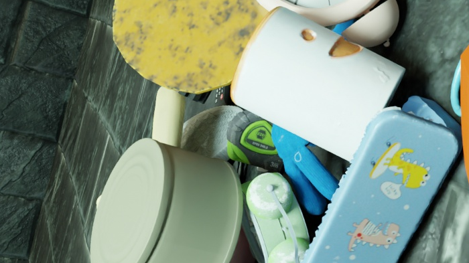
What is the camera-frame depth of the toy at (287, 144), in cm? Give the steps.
Edges: (336, 25), (318, 215)
Actual size across the line of sight ≈ 17.0 cm
Size in the image = √((336 − 318)² + (215 − 25)²) = 191 px
Focal length ≈ 610 px
Depth = focal length × actual size / size in the image = 610 × 17.0 / 191 = 54.3 cm
